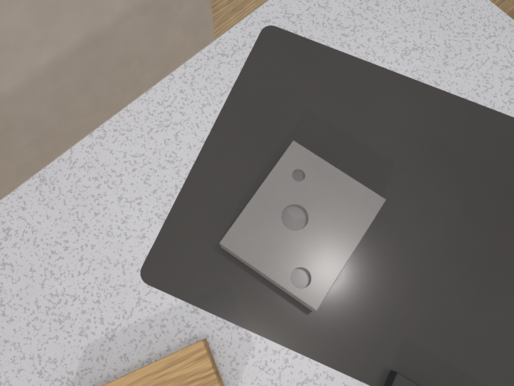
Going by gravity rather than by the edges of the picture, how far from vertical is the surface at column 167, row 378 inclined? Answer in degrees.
90 degrees
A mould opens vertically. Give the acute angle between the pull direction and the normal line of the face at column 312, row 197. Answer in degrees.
0 degrees
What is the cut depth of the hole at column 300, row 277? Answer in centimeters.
0.6 centimeters
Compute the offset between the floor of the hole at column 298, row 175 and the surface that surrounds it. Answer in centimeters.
0.4 centimeters
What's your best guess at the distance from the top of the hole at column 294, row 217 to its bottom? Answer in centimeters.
0.6 centimeters
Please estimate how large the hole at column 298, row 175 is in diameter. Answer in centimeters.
1.0 centimeters
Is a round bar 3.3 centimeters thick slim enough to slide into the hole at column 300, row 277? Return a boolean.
false
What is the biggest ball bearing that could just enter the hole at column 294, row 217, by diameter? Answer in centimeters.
2.0 centimeters
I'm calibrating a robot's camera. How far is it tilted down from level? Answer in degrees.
74 degrees
